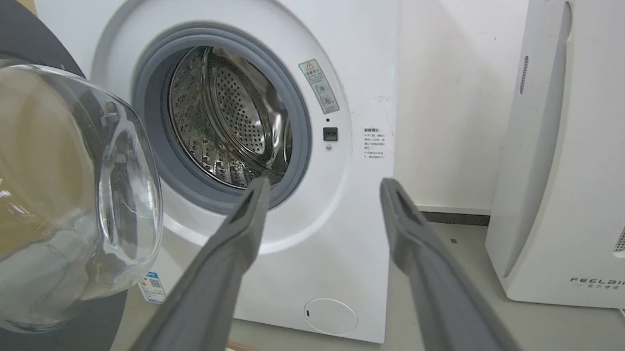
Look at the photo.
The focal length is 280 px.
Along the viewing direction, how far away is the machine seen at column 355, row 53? About 36.0 centimetres.
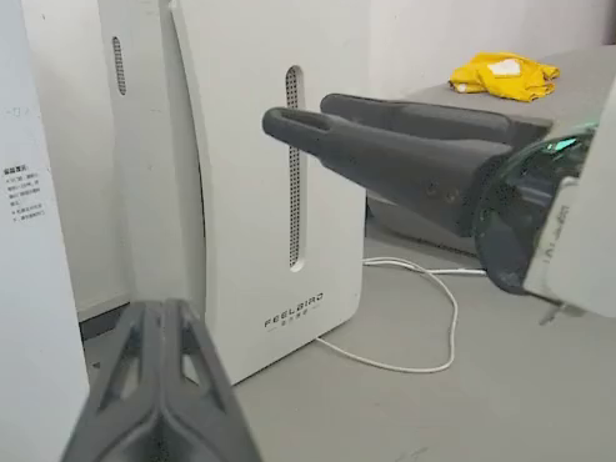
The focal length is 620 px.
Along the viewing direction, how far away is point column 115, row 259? About 114.9 centimetres.
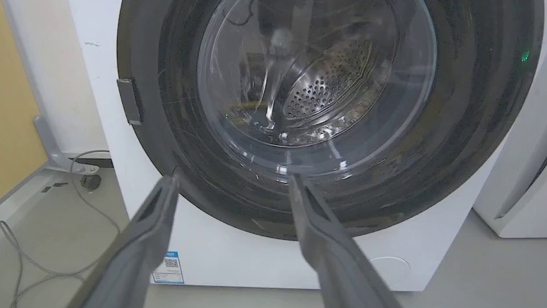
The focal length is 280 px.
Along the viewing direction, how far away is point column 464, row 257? About 75.6 centimetres.
